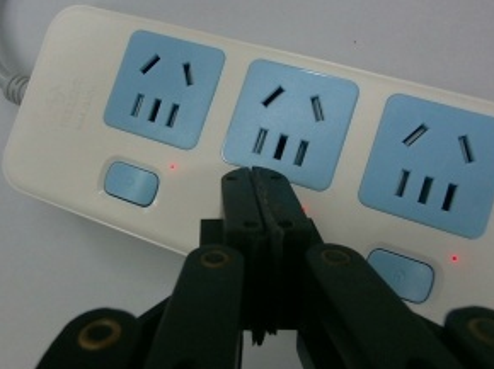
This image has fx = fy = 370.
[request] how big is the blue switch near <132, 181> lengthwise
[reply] 18 mm.
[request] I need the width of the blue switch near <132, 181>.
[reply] 11 mm.
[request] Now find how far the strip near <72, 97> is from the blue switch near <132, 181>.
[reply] 37 mm.
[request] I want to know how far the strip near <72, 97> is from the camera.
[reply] 127 mm.
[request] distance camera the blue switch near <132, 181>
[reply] 119 mm.
